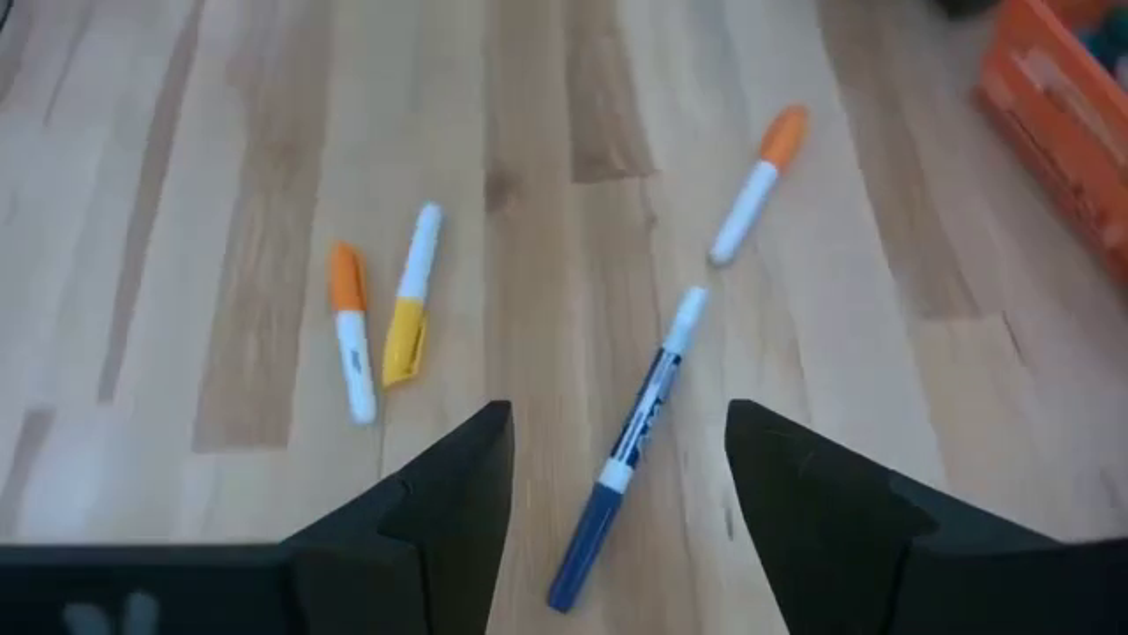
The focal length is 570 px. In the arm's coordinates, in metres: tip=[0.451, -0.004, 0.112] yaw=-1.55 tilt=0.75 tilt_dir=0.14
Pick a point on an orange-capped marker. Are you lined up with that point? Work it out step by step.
Orange-capped marker: at (755, 182)
Where the gripper would land if lowered vertically: (627, 482)
Offset right in the image ~ 0.062 m
Offset up in the image ~ 0.127 m
Image right, in the arm's axes = (cos(yaw), sin(yaw)) = (cos(-1.55), sin(-1.55)) = (0.021, -1.000)
Image up, in the arm's axes = (-sin(yaw), cos(yaw)) = (1.000, 0.021)
Move = offset right * image right + offset up * image up = 0.062 * (0.021, -1.000) + 0.127 * (1.000, 0.021) = (0.128, -0.059) m
New position = tip + move = (0.451, -0.004) + (0.128, -0.059) = (0.579, -0.063) m
Distance to move = sqrt(0.128**2 + (-0.059)**2) = 0.141 m
Lined up (within 0.02 m)? 0.141 >= 0.02, so no
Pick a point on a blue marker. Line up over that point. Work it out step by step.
Blue marker: at (628, 448)
Where the gripper would land if lowered vertically: (627, 482)
Offset right in the image ~ 0.001 m
Offset up in the image ~ 0.013 m
Image right, in the arm's axes = (cos(yaw), sin(yaw)) = (cos(-1.55), sin(-1.55)) = (0.021, -1.000)
Image up, in the arm's axes = (-sin(yaw), cos(yaw)) = (1.000, 0.021)
Move = offset right * image right + offset up * image up = 0.001 * (0.021, -1.000) + 0.013 * (1.000, 0.021) = (0.013, -0.001) m
New position = tip + move = (0.451, -0.004) + (0.013, -0.001) = (0.464, -0.005) m
Distance to move = sqrt(0.013**2 + (-0.001)**2) = 0.013 m
Lined up before moving (within 0.02 m)? 0.013 < 0.02, so yes
